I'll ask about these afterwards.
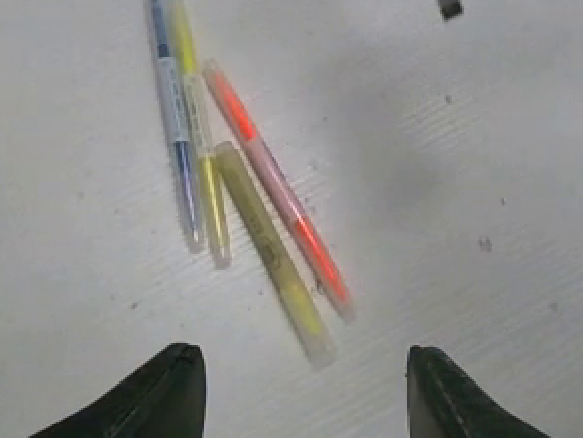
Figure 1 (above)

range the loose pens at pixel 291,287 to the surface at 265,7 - 0.156 m
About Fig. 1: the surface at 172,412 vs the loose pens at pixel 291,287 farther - the loose pens at pixel 291,287
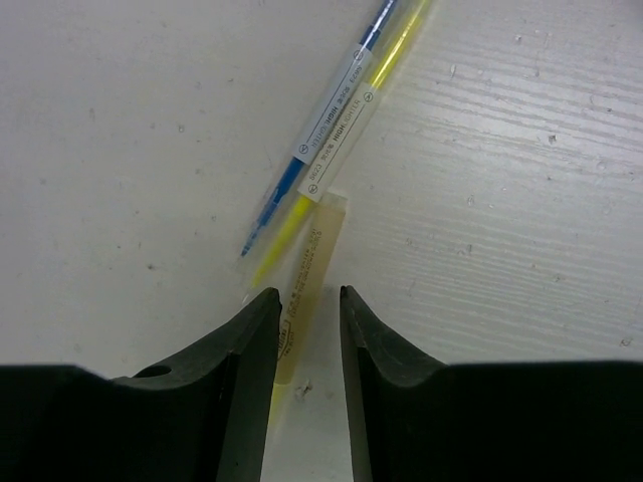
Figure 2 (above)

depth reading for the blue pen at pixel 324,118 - 0.153 m
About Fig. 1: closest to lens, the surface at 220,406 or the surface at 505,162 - the surface at 220,406
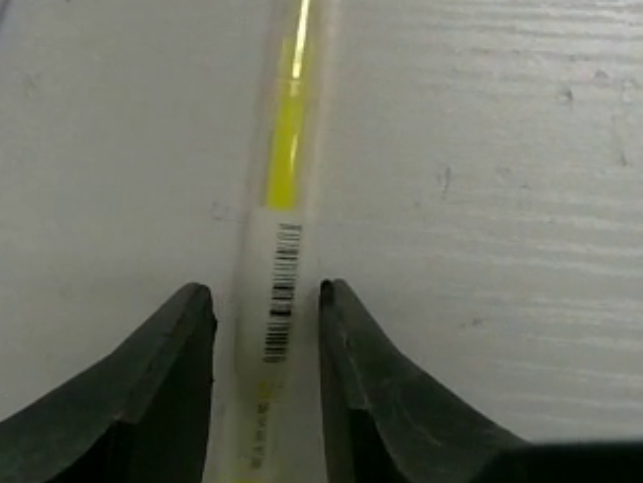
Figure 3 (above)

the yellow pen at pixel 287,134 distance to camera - 0.149 m
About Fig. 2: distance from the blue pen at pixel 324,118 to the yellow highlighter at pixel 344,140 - 0.011 m
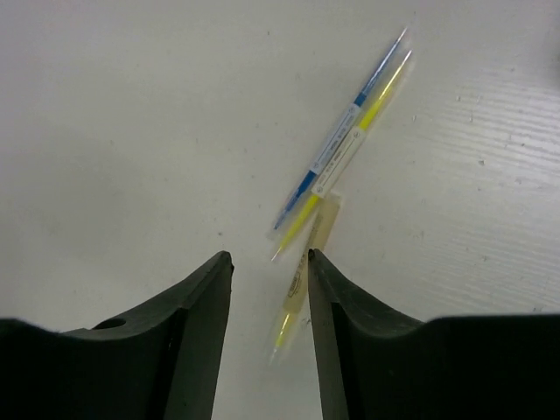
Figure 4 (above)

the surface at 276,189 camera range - 0.234 m
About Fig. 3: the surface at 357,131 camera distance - 0.148 m
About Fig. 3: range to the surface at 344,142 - 0.148 m
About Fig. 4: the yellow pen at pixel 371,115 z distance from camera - 0.207 m
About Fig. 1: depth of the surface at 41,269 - 0.371 m
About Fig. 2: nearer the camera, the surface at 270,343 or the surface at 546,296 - the surface at 270,343
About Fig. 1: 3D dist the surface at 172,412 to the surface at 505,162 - 0.323 m
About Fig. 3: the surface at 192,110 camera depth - 0.152 m
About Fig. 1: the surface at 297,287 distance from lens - 0.376 m
